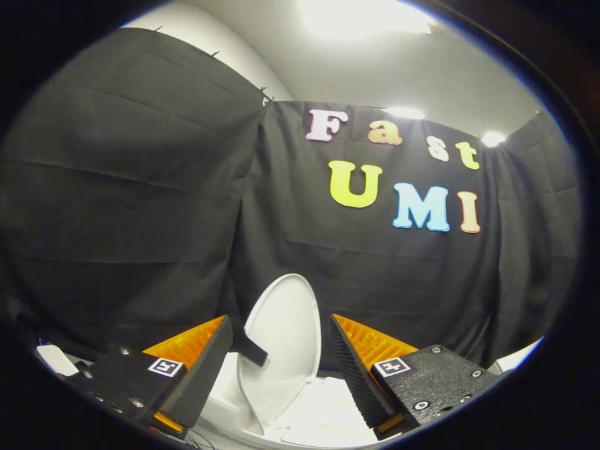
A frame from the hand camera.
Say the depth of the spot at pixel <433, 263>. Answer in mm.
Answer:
It's 938 mm away.
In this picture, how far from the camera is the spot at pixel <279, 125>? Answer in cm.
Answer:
That's 120.0 cm.
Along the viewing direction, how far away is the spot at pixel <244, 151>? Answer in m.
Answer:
Roughly 1.104 m.
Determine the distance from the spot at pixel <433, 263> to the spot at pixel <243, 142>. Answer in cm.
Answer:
The distance is about 134.6 cm.
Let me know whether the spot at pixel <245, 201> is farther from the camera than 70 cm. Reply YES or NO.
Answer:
YES
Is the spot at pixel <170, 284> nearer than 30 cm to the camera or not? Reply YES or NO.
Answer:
NO
